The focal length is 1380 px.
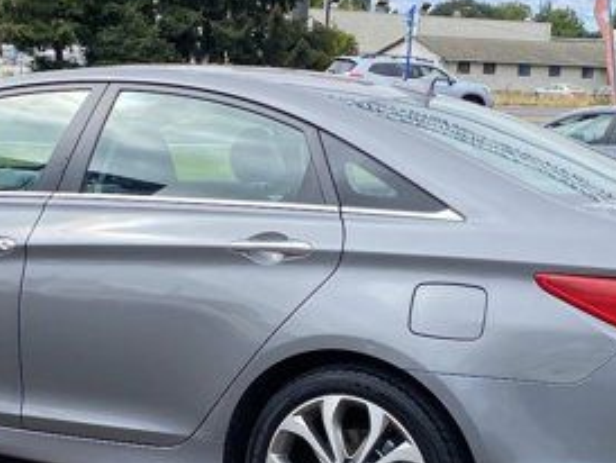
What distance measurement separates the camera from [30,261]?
4693 millimetres

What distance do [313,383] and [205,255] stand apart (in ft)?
1.87

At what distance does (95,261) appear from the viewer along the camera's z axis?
15.0 ft

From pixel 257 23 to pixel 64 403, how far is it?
2815cm

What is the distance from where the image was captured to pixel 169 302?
4.42 m

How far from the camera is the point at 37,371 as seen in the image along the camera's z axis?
4.68 meters

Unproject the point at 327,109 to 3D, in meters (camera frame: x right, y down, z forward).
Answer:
(0.06, -0.40, 4.54)

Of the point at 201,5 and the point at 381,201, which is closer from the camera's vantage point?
the point at 381,201

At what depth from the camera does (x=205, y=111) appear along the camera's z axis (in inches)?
185

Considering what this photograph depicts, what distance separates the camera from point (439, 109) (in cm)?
497

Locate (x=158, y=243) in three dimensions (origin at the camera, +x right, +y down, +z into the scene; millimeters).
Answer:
(-488, 40, 4484)

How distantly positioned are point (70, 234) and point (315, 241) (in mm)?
921

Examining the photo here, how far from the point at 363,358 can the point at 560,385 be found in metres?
0.60

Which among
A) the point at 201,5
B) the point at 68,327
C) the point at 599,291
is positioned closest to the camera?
the point at 599,291

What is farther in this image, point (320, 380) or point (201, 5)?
point (201, 5)

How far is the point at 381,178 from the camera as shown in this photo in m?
4.31

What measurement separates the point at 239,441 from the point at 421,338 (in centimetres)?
77

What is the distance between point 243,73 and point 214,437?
1340mm

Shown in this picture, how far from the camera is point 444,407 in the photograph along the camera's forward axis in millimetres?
3976

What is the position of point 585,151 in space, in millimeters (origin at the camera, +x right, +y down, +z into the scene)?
(1039, -297, 5263)

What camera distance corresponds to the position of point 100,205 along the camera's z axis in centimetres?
469

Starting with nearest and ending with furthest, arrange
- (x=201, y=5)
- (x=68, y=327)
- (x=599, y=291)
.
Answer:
(x=599, y=291)
(x=68, y=327)
(x=201, y=5)
